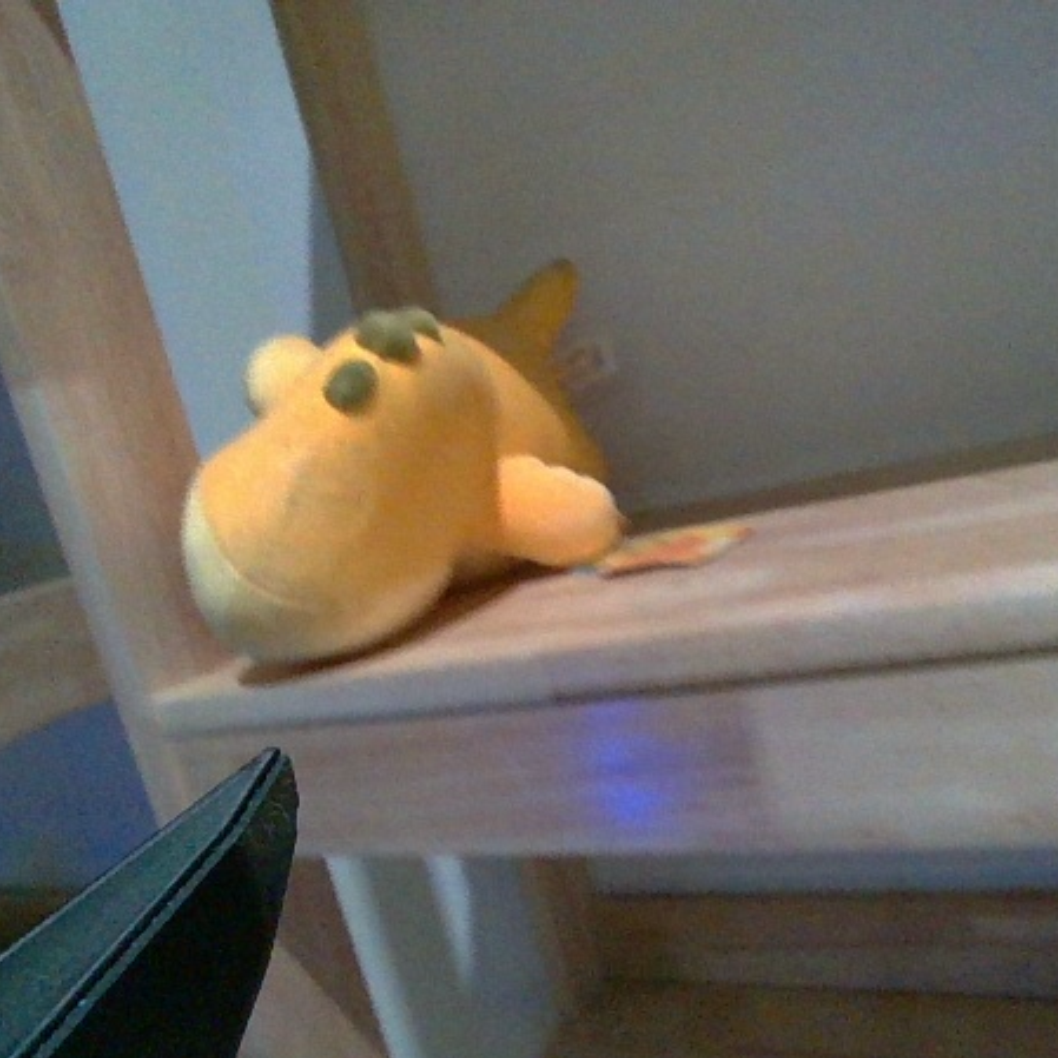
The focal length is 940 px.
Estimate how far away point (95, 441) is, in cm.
37.6
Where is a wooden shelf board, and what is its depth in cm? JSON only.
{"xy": [950, 613], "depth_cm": 25.4}
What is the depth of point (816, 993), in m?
0.613
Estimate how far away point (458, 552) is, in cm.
40.0
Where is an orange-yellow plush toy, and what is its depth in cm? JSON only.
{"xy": [389, 484], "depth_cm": 34.9}
